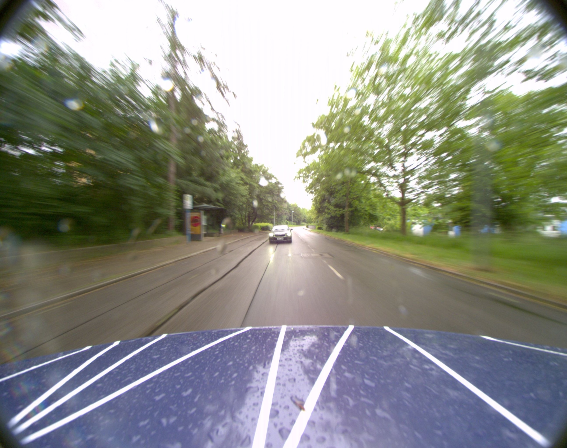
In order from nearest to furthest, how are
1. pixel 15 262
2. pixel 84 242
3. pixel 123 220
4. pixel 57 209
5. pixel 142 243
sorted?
pixel 15 262 → pixel 57 209 → pixel 84 242 → pixel 123 220 → pixel 142 243

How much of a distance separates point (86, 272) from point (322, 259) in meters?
8.47

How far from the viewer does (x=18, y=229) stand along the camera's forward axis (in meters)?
5.66

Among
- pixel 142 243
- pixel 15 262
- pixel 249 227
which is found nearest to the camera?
pixel 15 262

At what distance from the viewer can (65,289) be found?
4758 mm

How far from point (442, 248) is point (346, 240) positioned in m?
7.58

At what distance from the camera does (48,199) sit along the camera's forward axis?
5946mm

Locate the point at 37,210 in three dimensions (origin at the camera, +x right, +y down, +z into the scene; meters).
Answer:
(-7.34, -0.46, 5.90)

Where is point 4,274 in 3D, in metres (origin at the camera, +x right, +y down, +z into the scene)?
(-7.41, 1.27, 5.27)

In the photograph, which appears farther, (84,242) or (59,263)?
(84,242)

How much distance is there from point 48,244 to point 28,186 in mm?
2098

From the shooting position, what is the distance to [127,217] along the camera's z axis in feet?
29.5

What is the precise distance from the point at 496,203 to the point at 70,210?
1124 inches

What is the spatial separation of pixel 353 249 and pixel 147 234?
12446 mm

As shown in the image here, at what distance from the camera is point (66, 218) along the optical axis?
6.89 m

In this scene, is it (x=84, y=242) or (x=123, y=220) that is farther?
(x=123, y=220)

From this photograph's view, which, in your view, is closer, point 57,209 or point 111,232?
point 57,209

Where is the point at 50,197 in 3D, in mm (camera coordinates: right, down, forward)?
(-7088, -869, 6039)

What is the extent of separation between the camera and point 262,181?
107ft

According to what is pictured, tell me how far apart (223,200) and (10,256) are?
1736 centimetres

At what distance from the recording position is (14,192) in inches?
212

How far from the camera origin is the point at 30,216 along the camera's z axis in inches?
225

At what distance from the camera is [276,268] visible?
7407 mm
